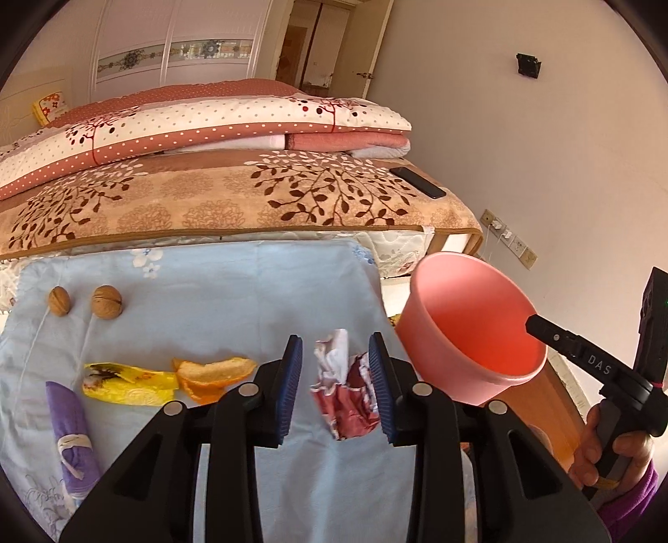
what is distance of the orange peel near (213, 371) to the camera That's 0.180m.
In terms of depth, which comes first from the camera: the bin near (471, 329) or the crumpled red-and-white paper near (340, 390)? The crumpled red-and-white paper is closer.
Next: point (286, 250) or the yellow wrapper near (129, 382), which is closer to the camera? The yellow wrapper near (129, 382), I think.
Find out if the light blue cloth near (234, 292) is farther than 0.1m from the camera Yes
Is point (428, 68) or is the black phone near (417, 182) the farther one from the camera? Point (428, 68), I'd say.
